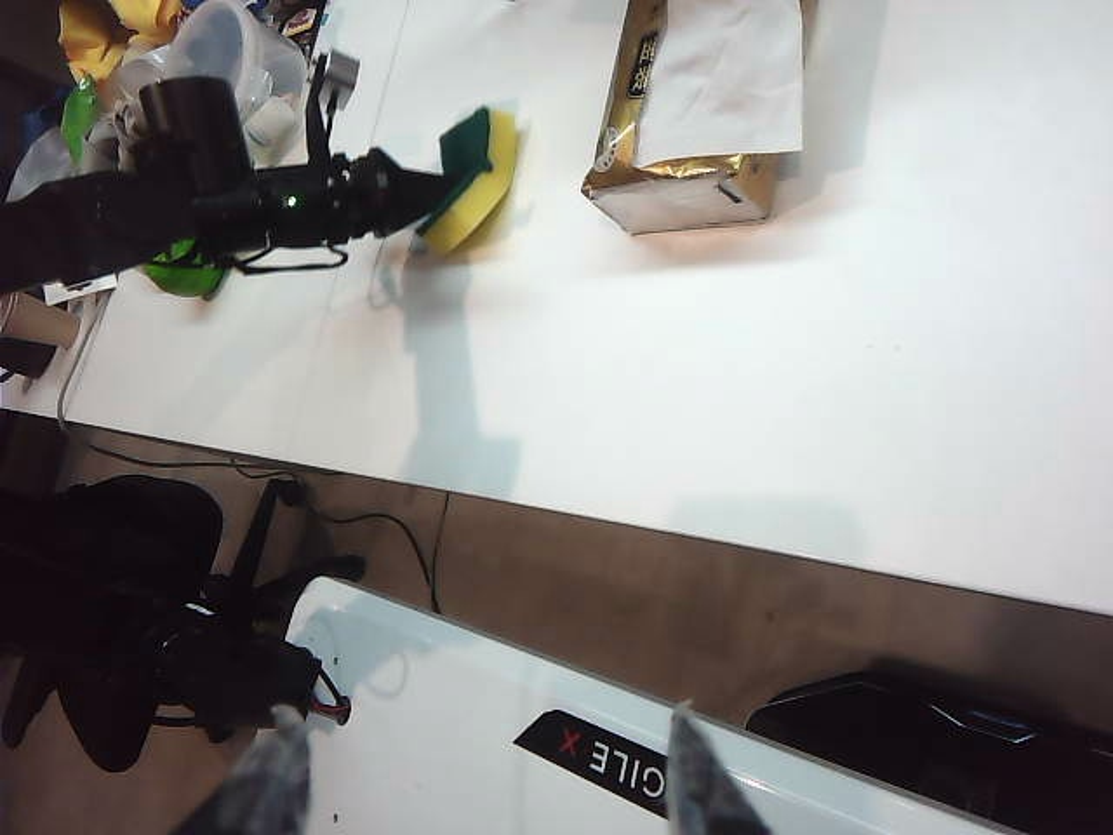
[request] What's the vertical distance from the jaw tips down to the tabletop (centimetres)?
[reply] about 28.0 cm
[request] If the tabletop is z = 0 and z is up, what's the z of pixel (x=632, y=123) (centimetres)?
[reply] about 6.5 cm
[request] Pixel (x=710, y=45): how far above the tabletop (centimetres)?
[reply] about 6.2 cm
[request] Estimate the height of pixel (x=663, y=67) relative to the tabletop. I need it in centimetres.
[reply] about 6.4 cm
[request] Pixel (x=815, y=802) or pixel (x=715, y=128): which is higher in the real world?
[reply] pixel (x=715, y=128)
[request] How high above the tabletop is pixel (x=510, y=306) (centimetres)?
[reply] about 0.0 cm
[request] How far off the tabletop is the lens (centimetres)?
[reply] about 35.2 cm
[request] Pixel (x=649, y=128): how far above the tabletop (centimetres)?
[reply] about 6.3 cm
